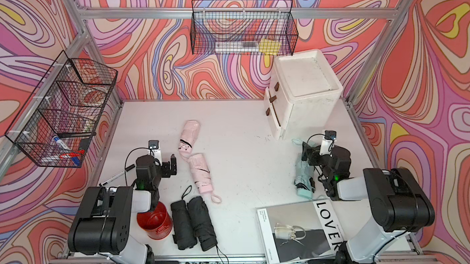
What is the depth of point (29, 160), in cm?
66.9
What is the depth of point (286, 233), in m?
0.79
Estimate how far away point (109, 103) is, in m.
1.21
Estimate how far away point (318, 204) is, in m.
0.85
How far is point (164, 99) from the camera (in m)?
1.28
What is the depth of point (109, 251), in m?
0.46
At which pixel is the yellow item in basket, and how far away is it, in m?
(266, 44), 0.920 m
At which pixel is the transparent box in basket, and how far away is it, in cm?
(244, 46), 83.8 cm
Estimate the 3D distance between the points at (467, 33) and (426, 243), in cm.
66.5
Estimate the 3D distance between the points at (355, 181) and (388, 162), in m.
0.49
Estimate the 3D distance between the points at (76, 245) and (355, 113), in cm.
124.8
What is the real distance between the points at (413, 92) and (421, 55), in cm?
12.4
